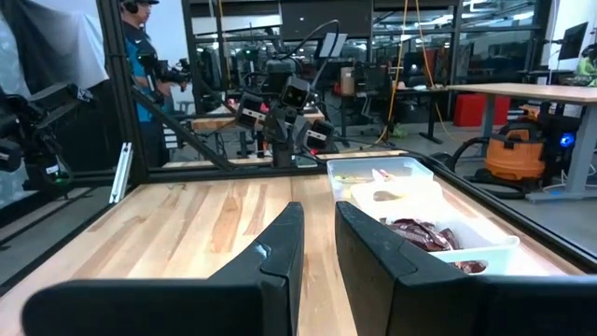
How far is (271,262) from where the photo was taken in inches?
2.52

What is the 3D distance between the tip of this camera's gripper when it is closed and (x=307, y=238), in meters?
0.382

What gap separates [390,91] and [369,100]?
0.300 meters

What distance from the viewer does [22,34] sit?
2462 mm

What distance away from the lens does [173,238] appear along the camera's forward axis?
1.627 ft

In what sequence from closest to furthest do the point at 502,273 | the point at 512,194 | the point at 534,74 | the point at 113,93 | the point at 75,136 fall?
the point at 502,273 < the point at 113,93 < the point at 75,136 < the point at 512,194 < the point at 534,74

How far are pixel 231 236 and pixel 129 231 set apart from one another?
18.4 centimetres

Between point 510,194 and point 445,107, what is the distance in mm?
2349

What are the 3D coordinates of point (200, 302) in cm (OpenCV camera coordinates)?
(-1.1, 1.5, 3.4)

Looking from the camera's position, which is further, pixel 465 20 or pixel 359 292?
pixel 465 20

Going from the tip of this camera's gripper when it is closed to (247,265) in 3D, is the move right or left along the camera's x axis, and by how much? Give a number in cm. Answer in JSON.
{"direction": "left", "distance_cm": 2.1}

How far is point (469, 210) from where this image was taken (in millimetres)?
543

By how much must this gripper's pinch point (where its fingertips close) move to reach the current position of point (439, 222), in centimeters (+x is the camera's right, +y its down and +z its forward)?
(20.1, 6.5, 34.0)

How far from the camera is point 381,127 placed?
14.983 feet

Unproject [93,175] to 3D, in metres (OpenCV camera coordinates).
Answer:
(-0.532, 0.025, 0.786)

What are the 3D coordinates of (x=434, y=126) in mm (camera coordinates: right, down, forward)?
(2081, -607, 4606)

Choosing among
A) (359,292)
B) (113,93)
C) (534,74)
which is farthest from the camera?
(534,74)

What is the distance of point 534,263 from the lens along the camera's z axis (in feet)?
1.286

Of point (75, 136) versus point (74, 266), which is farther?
point (75, 136)

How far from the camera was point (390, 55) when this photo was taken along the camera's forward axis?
419.8cm

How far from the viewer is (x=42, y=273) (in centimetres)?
41.4

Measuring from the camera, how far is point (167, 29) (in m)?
2.962

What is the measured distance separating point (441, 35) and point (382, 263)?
4.921 metres

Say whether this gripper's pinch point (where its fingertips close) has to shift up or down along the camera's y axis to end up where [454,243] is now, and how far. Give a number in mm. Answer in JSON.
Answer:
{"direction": "down", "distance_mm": 83}

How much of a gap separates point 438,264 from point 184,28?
11.094 feet

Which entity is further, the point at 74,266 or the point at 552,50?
the point at 552,50

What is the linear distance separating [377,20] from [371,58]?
49.6 centimetres
